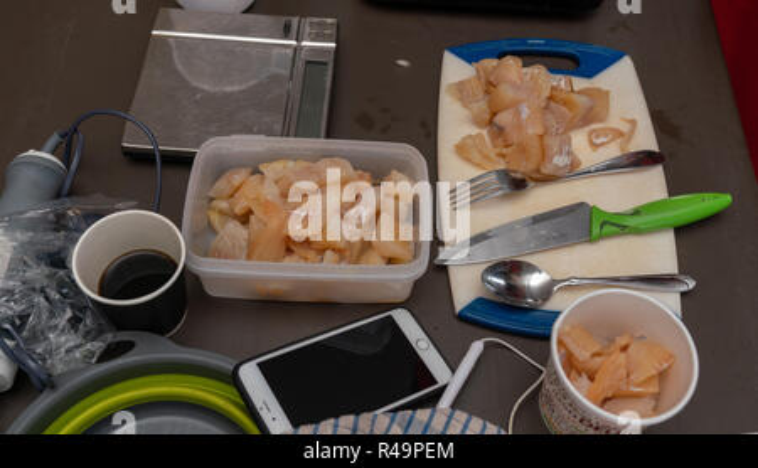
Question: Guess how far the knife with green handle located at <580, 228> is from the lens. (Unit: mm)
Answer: approx. 820 mm

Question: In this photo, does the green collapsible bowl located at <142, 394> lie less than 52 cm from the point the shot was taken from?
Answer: no

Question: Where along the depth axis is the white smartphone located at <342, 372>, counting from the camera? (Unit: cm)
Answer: approx. 73.5 cm

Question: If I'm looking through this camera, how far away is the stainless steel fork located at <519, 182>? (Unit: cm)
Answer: approx. 84.1 cm

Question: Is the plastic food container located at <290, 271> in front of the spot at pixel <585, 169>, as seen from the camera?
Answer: yes

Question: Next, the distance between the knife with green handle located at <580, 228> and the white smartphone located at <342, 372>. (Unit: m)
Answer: approx. 0.243 m

